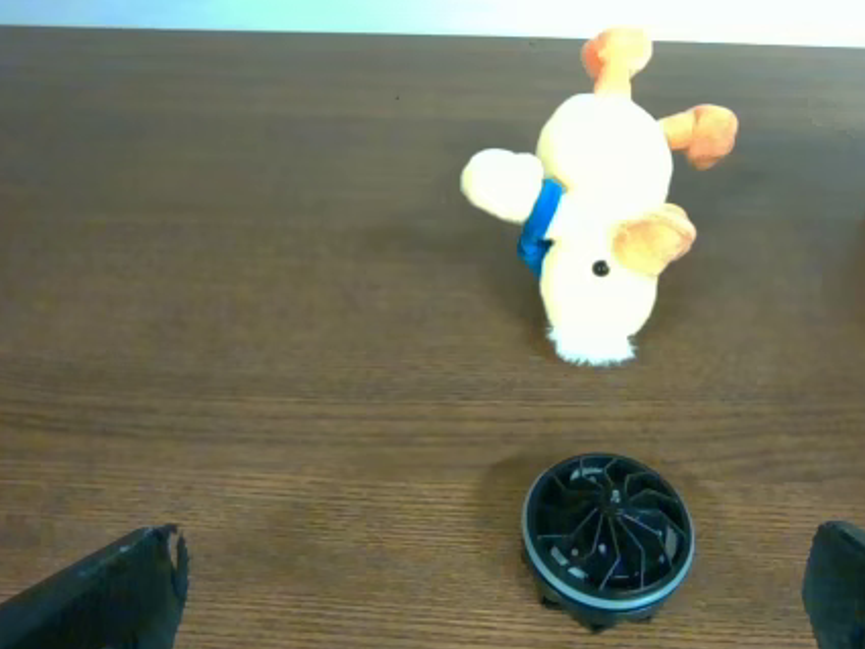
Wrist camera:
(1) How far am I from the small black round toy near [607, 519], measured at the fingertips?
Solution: about 110 mm
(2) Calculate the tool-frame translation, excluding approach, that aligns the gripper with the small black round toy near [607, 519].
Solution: 33 mm to the right, 66 mm down
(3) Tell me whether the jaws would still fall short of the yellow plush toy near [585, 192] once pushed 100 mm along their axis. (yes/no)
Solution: yes
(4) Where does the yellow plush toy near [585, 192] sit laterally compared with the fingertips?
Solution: 36 mm to the right
